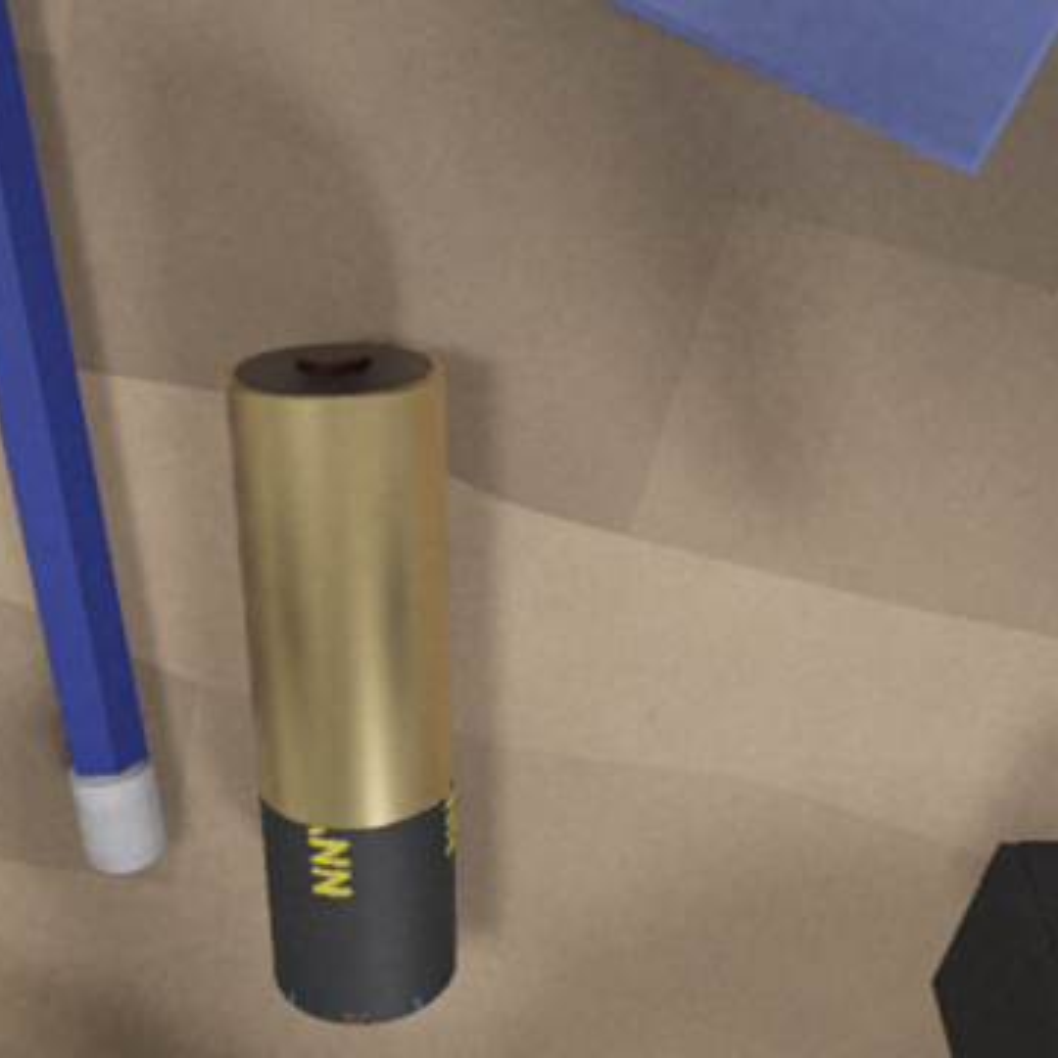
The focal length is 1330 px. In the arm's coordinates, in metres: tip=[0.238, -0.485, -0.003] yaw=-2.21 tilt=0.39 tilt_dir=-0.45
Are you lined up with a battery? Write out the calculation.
Battery: pixel (348, 668)
Spot straight below the gripper: (377, 822)
Error right in the image ~ -0.002 m
Error up in the image ~ 0.017 m
Image right, in the arm's axes = (cos(yaw), sin(yaw)) = (cos(-2.21), sin(-2.21)) = (-0.597, -0.803)
Image up, in the arm's axes = (-sin(yaw), cos(yaw)) = (0.803, -0.597)
Move = error right * image right + error up * image up = -0.002 * (-0.597, -0.803) + 0.017 * (0.803, -0.597) = (0.015, -0.009) m
Goal = tip + move = (0.238, -0.485) + (0.015, -0.009) = (0.253, -0.494) m
Distance to move = sqrt(0.015**2 + (-0.009)**2) = 0.017 m
Lined up (within 0.02 m)? 0.017 < 0.02, so yes
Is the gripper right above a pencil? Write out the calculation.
Pencil: pixel (39, 418)
Spot straight below the gripper: (377, 822)
Error right in the image ~ -0.034 m
Error up in the image ~ 0.038 m
Image right, in the arm's axes = (cos(yaw), sin(yaw)) = (cos(-2.21), sin(-2.21)) = (-0.597, -0.803)
Image up, in the arm's axes = (-sin(yaw), cos(yaw)) = (0.803, -0.597)
Move = error right * image right + error up * image up = -0.034 * (-0.597, -0.803) + 0.038 * (0.803, -0.597) = (0.051, 0.005) m
Goal = tip + move = (0.238, -0.485) + (0.051, 0.005) = (0.289, -0.480) m
Distance to move = sqrt(0.051**2 + 0.005**2) = 0.051 m
Lined up (within 0.02 m)? 0.051 >= 0.02, so no
